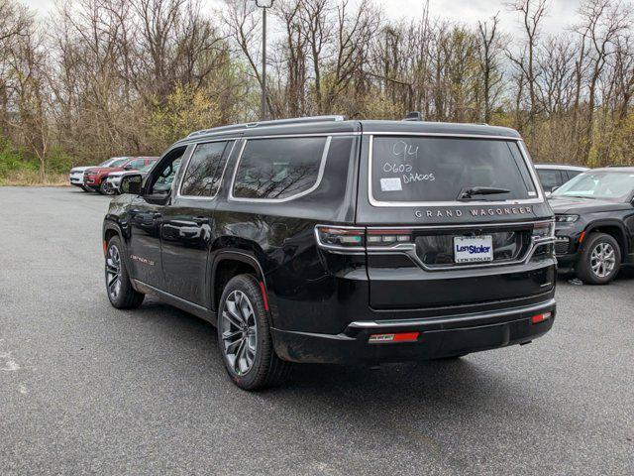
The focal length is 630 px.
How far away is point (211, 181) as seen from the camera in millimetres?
5102

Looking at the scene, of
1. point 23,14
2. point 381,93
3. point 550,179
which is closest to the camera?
point 550,179

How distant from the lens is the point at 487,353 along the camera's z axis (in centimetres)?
541

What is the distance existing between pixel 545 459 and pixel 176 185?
3.72m

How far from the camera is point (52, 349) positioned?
5387 millimetres

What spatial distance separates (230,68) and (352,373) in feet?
151

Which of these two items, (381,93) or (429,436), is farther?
(381,93)

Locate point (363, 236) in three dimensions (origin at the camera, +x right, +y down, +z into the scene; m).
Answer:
(0.26, -0.01, 3.59)

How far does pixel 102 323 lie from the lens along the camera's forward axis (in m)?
6.31

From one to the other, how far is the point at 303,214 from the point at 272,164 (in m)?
0.71

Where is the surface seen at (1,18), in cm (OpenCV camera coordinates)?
(-2309, -1606, 4619)

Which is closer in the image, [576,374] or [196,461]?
[196,461]

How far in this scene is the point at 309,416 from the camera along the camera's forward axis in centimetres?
402

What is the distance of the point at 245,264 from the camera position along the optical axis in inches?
178

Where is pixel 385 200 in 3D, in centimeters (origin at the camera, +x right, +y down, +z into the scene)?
(40, -22, 369)

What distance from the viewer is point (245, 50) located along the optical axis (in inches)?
1625

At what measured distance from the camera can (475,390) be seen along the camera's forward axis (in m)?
4.53

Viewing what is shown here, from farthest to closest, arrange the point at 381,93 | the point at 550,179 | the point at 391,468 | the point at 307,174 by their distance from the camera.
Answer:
the point at 381,93 → the point at 550,179 → the point at 307,174 → the point at 391,468

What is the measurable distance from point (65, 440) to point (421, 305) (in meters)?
2.17

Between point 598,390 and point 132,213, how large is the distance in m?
4.51

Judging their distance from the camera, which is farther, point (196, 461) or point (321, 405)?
point (321, 405)

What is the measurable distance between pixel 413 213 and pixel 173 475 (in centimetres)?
193

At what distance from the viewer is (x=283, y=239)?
397 cm
